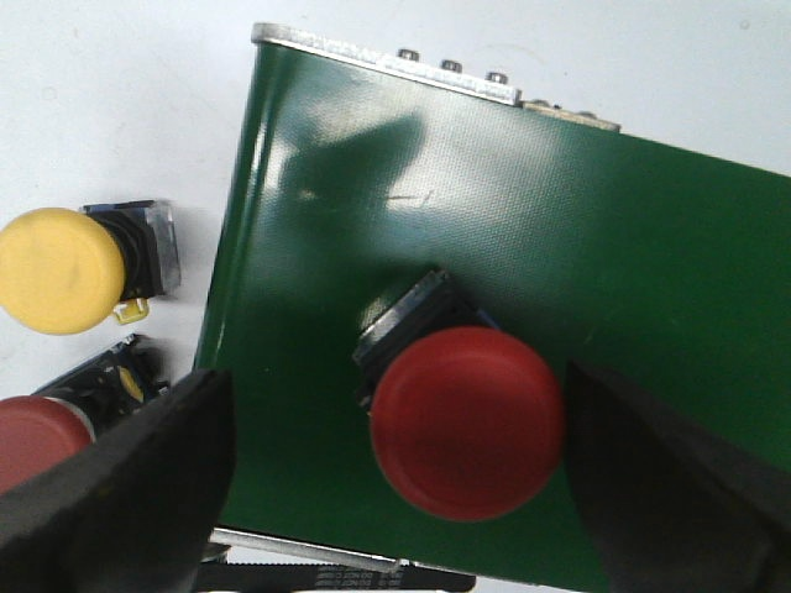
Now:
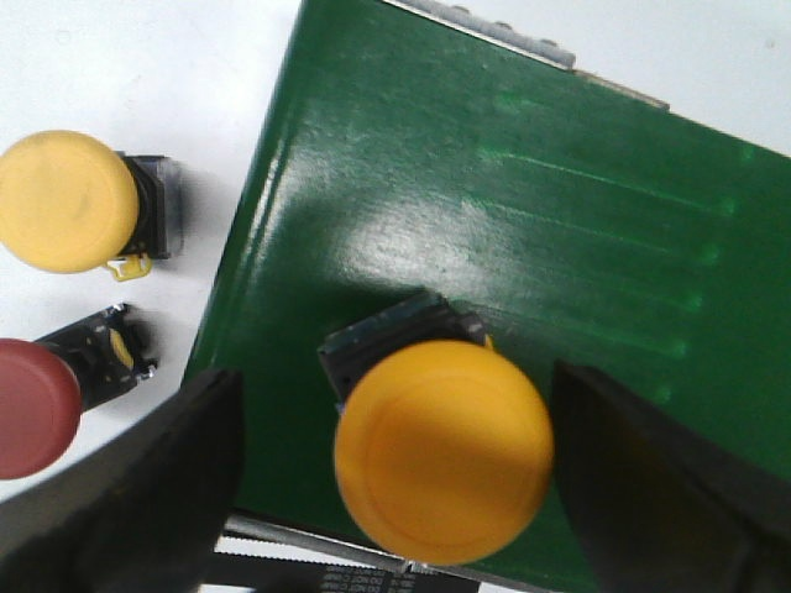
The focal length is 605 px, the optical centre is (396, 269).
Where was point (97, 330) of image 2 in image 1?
[106, 370]
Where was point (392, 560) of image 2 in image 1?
[385, 562]
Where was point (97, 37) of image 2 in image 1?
[79, 90]
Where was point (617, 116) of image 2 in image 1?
[566, 144]
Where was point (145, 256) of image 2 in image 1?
[142, 300]
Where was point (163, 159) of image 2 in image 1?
[152, 204]
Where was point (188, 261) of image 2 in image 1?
[188, 290]
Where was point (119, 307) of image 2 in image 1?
[128, 340]
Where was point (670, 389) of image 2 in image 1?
hidden
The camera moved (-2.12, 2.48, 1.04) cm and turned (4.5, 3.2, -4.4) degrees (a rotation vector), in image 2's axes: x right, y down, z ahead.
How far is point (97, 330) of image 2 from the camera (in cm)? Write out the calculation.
In image 1: (106, 370)
Lens distortion: small
Without the rotation = (106, 370) rotated by (-4.5, -3.2, 4.4) degrees = (49, 398)
Disparity in y = 398 - 330 = 68 px
Pixels from centre = 398 - 269 = 129 px
Depth = (focal length · move down - pixels from centre · move ahead) / disparity = (605 · 2.48 - 129 · 1.04) / 68 = (1500.4 - 134.16) / 68 = 1366.24 / 68 = 20.1 cm
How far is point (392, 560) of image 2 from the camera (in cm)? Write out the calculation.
In image 1: (385, 562)
Lens distortion: small
Without the rotation = (385, 562) rotated by (-4.5, -3.2, 4.4) degrees = (325, 621)
Disparity in x = 325 - 392 = -67 px
Pixels from centre = 325 - 396 = -71 px
Depth = (focal length · move right - pixels from centre · move ahead) / disparity = (605 · (-2.12) - (-71) · 1.04) / (-67) = (-1282.6 - (-73.84)) / (-67) = -1208.76 / (-67) = 18.0 cm
